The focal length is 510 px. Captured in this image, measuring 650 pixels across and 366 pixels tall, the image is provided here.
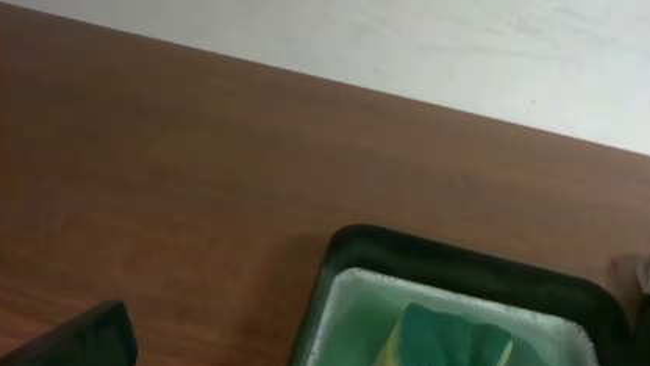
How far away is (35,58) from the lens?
0.568 metres

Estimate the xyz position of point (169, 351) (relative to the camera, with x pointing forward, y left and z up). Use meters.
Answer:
(0.291, 0.082, -0.089)

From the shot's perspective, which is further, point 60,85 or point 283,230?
point 60,85

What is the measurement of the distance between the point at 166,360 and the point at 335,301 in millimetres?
99

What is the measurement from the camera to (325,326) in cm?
30.8

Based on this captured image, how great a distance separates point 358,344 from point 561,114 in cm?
44.1

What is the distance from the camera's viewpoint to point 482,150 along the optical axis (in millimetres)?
537

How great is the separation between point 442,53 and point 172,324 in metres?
0.436

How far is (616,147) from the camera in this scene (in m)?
0.596

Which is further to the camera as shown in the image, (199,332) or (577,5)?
(577,5)

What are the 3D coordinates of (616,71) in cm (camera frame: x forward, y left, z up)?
(55.2, -34.3, 13.1)

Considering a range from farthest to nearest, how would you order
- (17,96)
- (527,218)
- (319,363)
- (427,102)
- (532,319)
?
(427,102) → (17,96) → (527,218) → (532,319) → (319,363)

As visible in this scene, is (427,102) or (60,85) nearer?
(60,85)

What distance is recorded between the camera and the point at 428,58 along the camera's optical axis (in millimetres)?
601

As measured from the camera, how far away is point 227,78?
0.595 metres

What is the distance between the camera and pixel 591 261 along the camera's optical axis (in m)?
0.402

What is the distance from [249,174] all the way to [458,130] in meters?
0.261

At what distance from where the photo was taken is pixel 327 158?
48.1 cm

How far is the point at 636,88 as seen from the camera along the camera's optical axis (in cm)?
55.6

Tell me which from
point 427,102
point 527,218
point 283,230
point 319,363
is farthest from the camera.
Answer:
point 427,102

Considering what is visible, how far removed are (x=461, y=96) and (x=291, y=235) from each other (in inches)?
13.18

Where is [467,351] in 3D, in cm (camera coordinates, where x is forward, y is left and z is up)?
(27.3, -7.8, -9.0)

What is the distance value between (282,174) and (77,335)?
364mm
